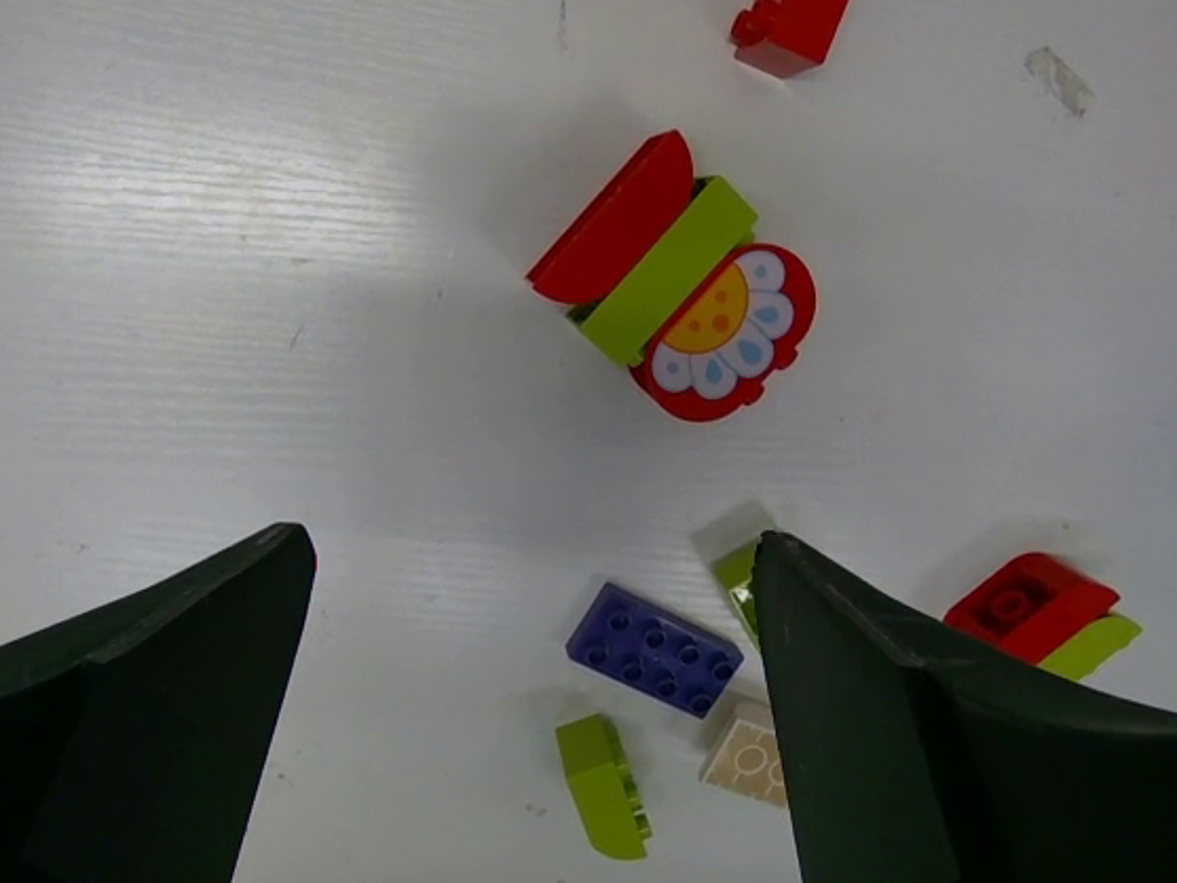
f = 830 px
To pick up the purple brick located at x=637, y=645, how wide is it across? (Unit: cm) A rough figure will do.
3 cm
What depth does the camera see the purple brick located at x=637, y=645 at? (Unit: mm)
315 mm
